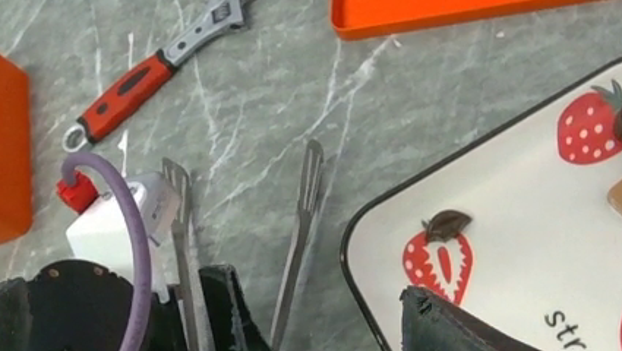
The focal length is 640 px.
Check whether the distance from the camera to the surface at (558,104) exceeds 1 metre.
1. No
2. Yes
1
Identify the one closer to the camera: the surface at (496,325) or the surface at (126,60).
1. the surface at (126,60)
2. the surface at (496,325)
2
Find the depth of the surface at (66,288).
1. 1.075 metres
2. 0.250 metres
3. 0.120 metres
4. 0.518 metres
2
Compute the norm of the vector from the surface at (113,337) to the surface at (558,104).
1. 0.177 metres
2. 0.339 metres
2
Which is the more distant of the surface at (113,337) and the surface at (606,280)?
1. the surface at (113,337)
2. the surface at (606,280)
2
Distance of the surface at (603,62) from the lens?
1. 0.695 metres
2. 0.216 metres
3. 0.318 metres
4. 0.470 metres
4
how far the surface at (66,288) from the surface at (126,60)
1. 0.418 metres
2. 0.238 metres
3. 0.136 metres
4. 0.732 metres
1
